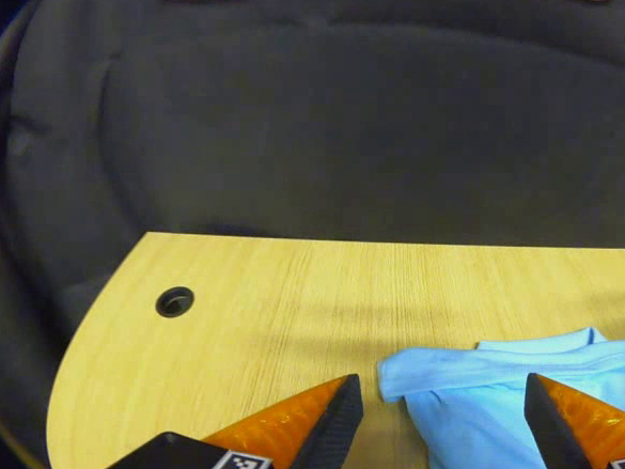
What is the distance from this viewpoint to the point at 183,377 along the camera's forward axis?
310mm

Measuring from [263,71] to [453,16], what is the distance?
0.19 meters

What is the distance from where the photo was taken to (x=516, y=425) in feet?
0.66

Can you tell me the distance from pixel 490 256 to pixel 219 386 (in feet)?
1.26

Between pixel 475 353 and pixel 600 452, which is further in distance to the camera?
pixel 475 353

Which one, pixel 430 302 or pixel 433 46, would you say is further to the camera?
pixel 430 302

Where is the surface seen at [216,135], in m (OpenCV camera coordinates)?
(-0.124, -0.129, 0.386)

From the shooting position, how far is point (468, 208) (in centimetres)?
38.5

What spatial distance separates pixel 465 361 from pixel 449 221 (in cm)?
20.9

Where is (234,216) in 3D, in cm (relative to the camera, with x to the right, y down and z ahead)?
(-11.2, -2.8, 47.6)

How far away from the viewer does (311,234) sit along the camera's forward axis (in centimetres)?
47.4

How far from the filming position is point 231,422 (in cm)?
26.5

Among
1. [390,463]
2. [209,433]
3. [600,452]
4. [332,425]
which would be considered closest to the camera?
[600,452]

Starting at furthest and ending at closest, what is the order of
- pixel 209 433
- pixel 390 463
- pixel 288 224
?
pixel 288 224 → pixel 209 433 → pixel 390 463

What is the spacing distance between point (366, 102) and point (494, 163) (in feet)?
0.53

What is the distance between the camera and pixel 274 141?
37.6cm

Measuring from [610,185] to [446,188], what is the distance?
0.722 ft

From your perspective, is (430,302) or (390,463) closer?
(390,463)

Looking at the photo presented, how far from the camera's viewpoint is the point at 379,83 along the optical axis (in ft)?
0.98

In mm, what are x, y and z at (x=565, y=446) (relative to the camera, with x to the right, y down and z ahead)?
(67, 75, 63)

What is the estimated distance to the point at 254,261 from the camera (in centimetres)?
46.2

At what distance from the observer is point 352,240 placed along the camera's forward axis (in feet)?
1.54

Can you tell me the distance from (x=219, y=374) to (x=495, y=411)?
0.26 m
